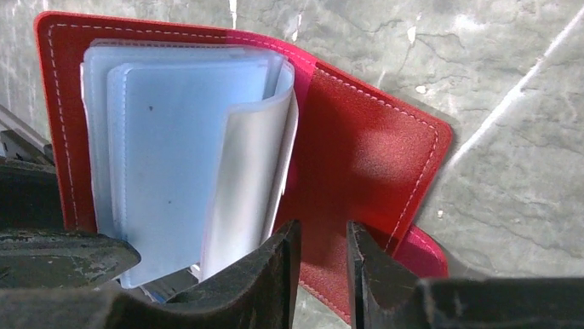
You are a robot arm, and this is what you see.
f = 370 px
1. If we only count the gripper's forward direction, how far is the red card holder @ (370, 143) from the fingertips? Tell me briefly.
Approximately 1.8 cm.
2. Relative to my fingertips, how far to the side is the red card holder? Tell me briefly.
Estimate: 1.8 cm to the right.
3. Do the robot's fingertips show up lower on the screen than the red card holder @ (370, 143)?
Yes.
